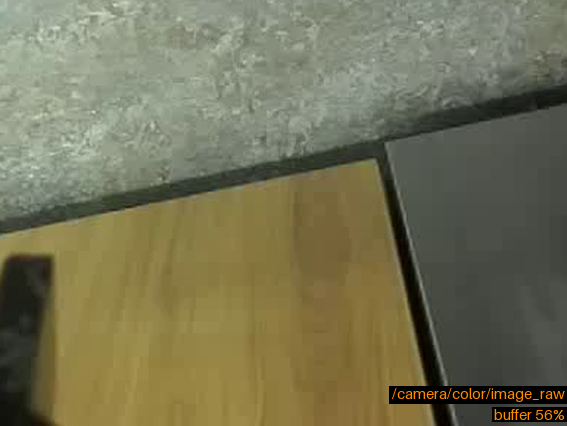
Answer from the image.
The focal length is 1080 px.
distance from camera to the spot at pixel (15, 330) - 0.4 feet.
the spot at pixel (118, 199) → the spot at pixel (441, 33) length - 1.4 feet.
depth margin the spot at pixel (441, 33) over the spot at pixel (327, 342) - 1.3 feet.
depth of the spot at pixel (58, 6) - 4.1 feet.
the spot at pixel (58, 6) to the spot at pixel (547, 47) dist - 1.9 feet.
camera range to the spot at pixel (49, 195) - 4.4 feet.
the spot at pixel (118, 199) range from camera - 4.4 feet.
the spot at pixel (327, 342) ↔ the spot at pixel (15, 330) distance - 2.4 feet.
